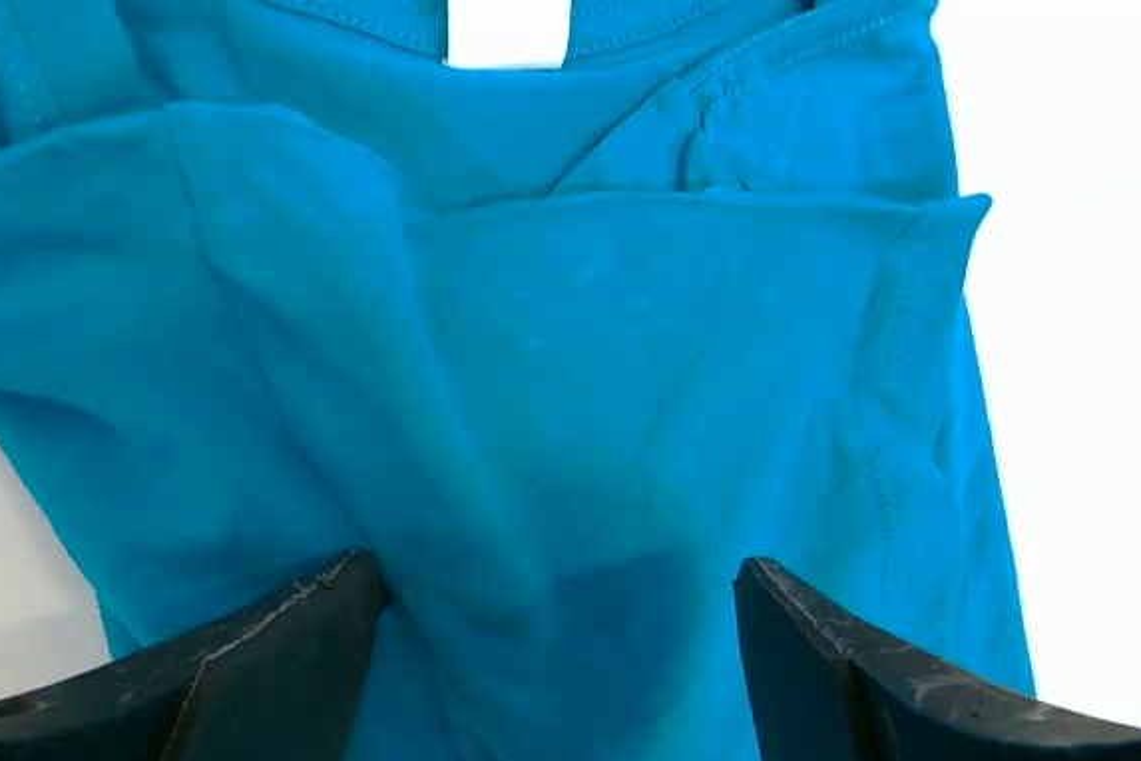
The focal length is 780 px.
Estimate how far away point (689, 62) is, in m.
0.16
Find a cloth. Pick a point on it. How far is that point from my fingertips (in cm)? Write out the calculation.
Where the fingertips would meet: at (550, 574), depth ≈ 14.9 cm
Cloth: at (612, 357), depth ≈ 15.4 cm
Ahead = object depth − fingertip depth = 15.4 − 14.9 = 0.5 cm
Right of the fingertips ≈ 1.2 cm
Down from the fingertips ≈ -4.2 cm
Total distance = √(ahead² + right² + down²) = √(0.5² + 1.2² + (-4.2)²) = 4.4 cm
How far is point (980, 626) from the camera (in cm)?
20.2
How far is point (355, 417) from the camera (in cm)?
14.0
